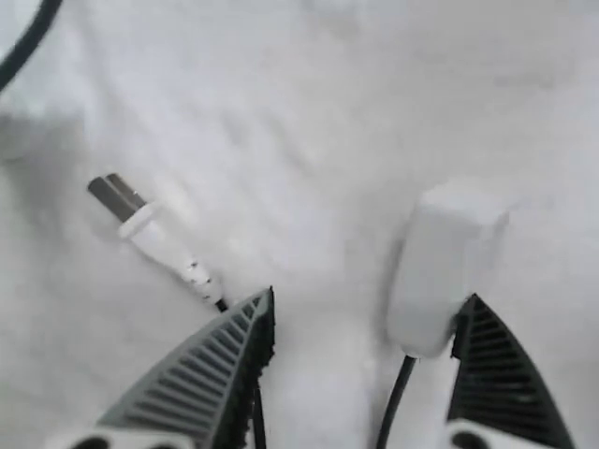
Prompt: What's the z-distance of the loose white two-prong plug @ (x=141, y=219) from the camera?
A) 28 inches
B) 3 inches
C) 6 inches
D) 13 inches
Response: C)

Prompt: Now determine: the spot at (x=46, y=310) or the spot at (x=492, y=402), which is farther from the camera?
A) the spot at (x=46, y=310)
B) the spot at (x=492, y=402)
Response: A)

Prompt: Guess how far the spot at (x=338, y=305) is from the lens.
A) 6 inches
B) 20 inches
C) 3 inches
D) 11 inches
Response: A)

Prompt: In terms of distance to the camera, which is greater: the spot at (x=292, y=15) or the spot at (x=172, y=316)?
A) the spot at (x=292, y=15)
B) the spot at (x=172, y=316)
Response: B)

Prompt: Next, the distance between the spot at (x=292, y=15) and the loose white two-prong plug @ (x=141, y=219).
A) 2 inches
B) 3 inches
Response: B)

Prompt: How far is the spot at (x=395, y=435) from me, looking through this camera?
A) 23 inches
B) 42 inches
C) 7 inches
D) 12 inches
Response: C)

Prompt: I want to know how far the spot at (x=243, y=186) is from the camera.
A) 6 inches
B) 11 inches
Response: A)

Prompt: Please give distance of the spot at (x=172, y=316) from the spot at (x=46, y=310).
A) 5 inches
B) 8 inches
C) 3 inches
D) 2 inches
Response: D)

